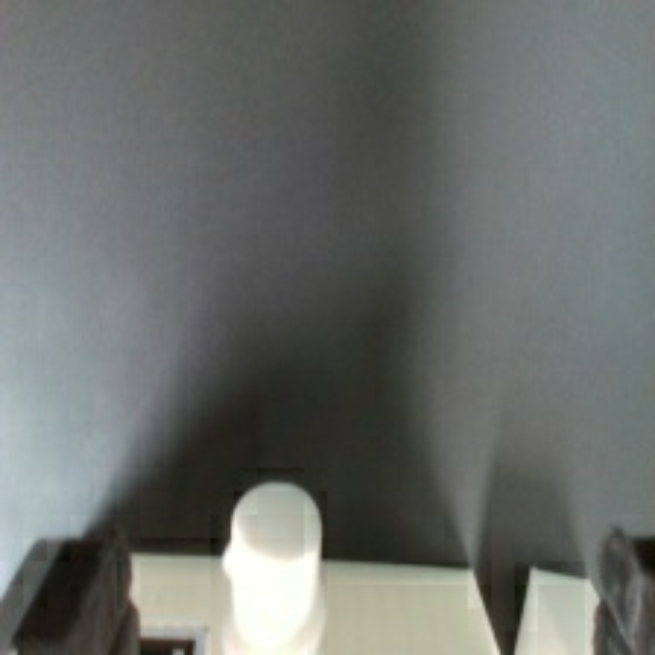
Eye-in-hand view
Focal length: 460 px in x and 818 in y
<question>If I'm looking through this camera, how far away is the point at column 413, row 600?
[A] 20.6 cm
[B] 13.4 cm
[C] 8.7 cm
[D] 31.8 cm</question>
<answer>B</answer>
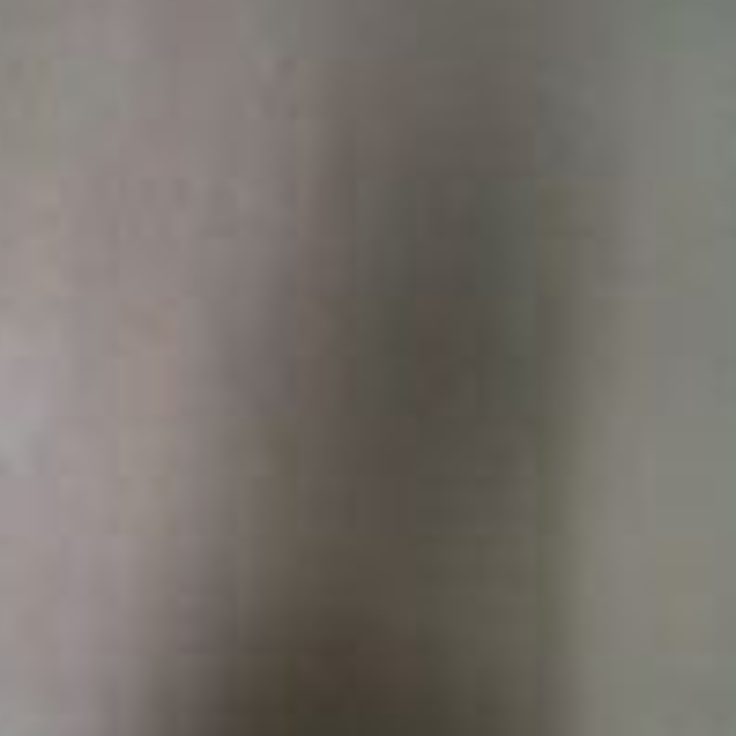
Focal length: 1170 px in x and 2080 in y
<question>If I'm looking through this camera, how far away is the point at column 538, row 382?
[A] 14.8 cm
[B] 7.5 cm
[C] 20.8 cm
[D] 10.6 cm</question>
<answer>A</answer>
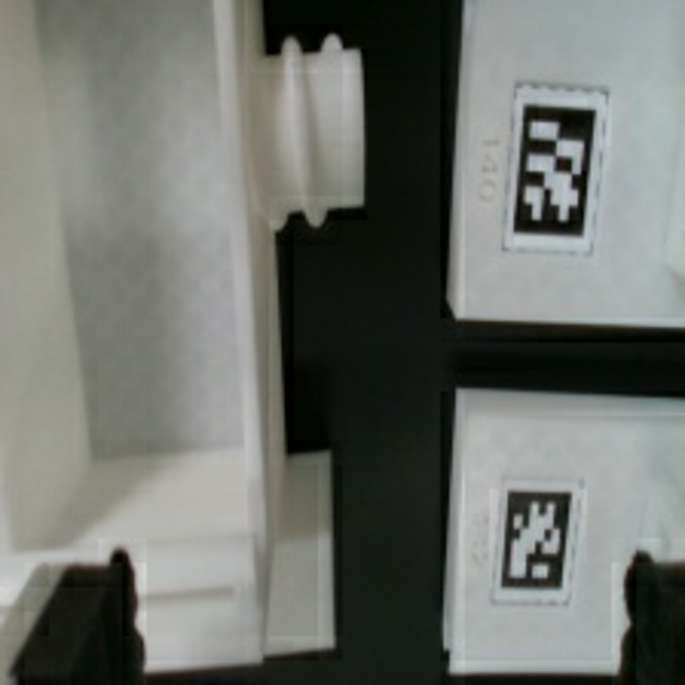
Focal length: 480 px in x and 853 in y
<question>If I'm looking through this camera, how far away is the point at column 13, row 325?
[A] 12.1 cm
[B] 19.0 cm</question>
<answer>A</answer>
